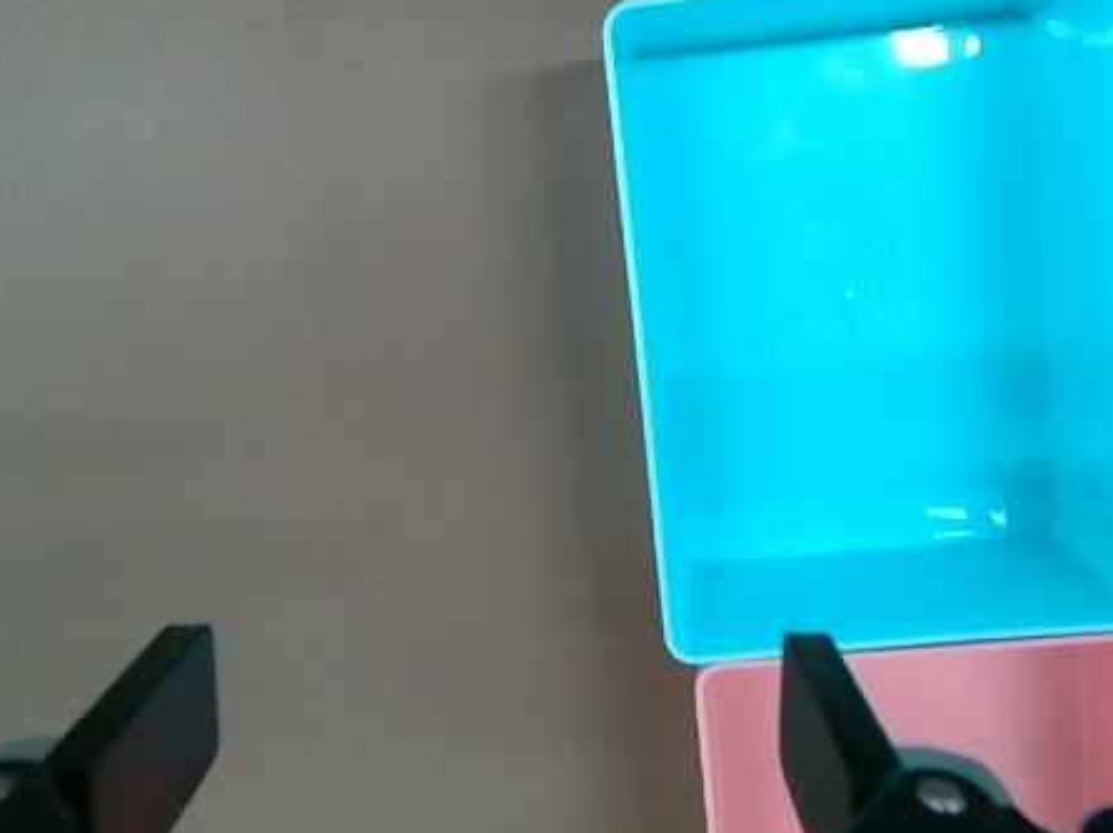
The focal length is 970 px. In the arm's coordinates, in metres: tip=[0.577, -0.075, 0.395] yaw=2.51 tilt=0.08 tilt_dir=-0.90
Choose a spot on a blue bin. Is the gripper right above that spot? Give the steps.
Blue bin: at (889, 168)
Going straight down, the gripper lands at: (596, 340)
Error right in the picture ≈ 0.167 m
Error up in the picture ≈ 0.096 m
Picture right, in the arm's axes = (cos(yaw), sin(yaw)) = (cos(2.51), sin(2.51)) = (-0.807, 0.590)
Picture up, in the arm's axes = (-sin(yaw), cos(yaw)) = (-0.590, -0.807)
Move = error right · picture right + error up · picture up = 0.167 · (-0.807, 0.590) + 0.096 · (-0.590, -0.807) = (-0.191, 0.021) m
New position = tip + move = (0.577, -0.075) + (-0.191, 0.021) = (0.386, -0.054) m
Length of the move = √((-0.191)² + 0.021²) = 0.192 m
Lined up (within 0.02 m)? 0.192 ≥ 0.02, so no
